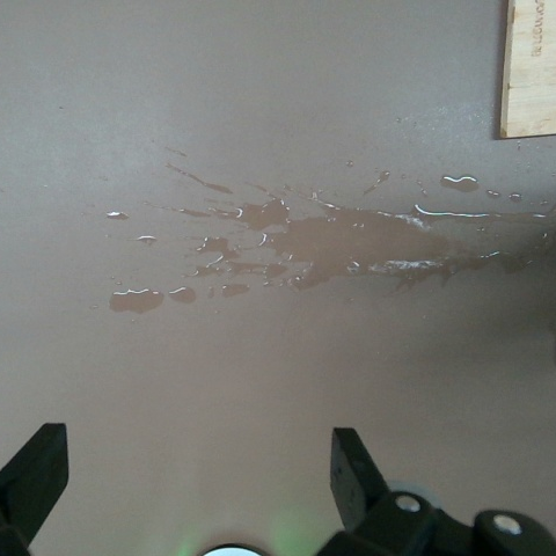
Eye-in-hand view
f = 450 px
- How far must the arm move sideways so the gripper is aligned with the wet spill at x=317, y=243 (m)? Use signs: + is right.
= +0.124
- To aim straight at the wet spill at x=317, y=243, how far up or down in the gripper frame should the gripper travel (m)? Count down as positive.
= -0.076
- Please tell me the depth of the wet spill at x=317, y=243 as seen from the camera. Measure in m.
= 0.574
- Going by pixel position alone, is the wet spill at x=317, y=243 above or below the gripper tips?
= above
